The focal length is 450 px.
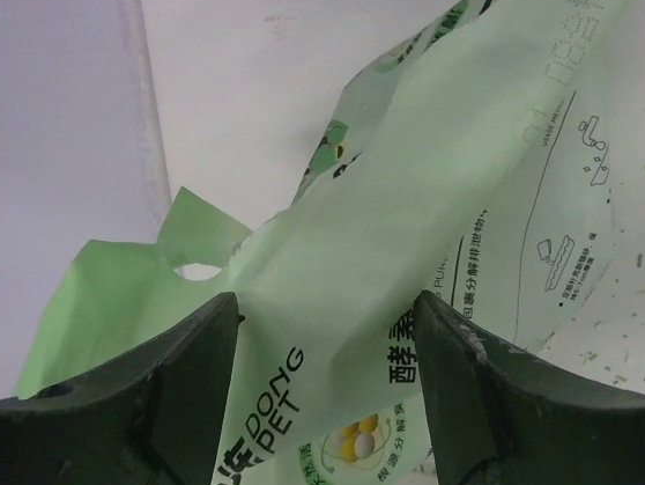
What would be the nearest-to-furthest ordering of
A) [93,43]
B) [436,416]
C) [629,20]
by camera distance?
[436,416] → [629,20] → [93,43]

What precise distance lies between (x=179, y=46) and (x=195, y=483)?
518 mm

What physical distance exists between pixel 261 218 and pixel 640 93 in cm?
33.1

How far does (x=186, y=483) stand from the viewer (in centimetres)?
9.5

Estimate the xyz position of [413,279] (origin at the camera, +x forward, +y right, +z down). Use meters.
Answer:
(0.132, 0.027, 0.011)

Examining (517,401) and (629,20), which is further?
(629,20)

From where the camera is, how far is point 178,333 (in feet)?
0.344

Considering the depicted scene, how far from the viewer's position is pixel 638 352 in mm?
250

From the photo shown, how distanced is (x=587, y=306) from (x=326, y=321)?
0.205 m

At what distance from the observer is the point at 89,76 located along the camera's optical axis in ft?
1.708

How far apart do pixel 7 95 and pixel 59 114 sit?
0.049 meters

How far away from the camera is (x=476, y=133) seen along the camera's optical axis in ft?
0.400

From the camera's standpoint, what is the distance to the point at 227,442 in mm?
144

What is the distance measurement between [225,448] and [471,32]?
14.4cm

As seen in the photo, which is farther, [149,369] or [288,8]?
[288,8]

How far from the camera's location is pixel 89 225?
519mm

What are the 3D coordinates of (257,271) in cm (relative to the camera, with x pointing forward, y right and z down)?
(14.1, -2.0, 0.9)

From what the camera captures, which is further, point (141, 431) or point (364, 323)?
point (364, 323)

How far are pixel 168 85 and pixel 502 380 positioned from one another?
56.1 centimetres

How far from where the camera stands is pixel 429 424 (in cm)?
12.4

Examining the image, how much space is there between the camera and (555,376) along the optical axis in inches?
3.07

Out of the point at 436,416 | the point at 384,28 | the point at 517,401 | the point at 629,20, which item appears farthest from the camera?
the point at 384,28

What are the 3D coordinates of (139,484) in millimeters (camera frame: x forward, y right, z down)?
(72, -29, 39)
